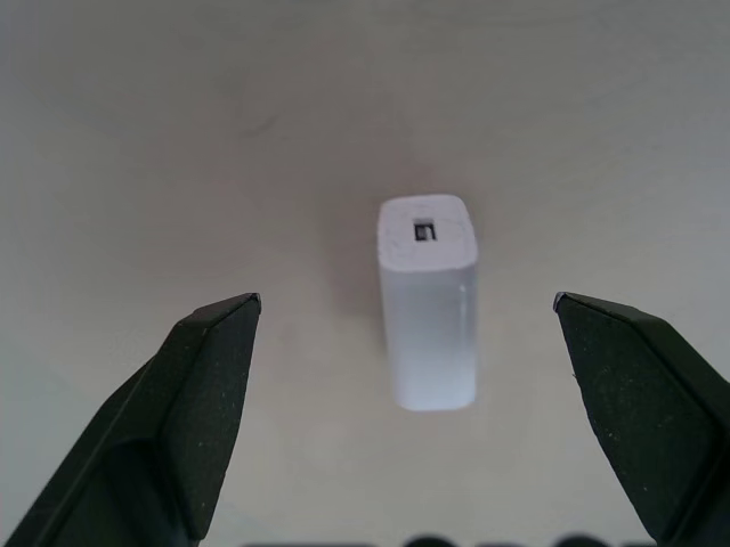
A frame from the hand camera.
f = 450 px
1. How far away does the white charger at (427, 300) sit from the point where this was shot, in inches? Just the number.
4.1
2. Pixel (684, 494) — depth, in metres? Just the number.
0.063
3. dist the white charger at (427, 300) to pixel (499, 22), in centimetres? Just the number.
6.1
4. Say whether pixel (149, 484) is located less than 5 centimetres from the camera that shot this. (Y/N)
N
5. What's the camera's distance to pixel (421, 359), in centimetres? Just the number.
11.5
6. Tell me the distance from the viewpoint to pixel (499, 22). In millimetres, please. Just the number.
90
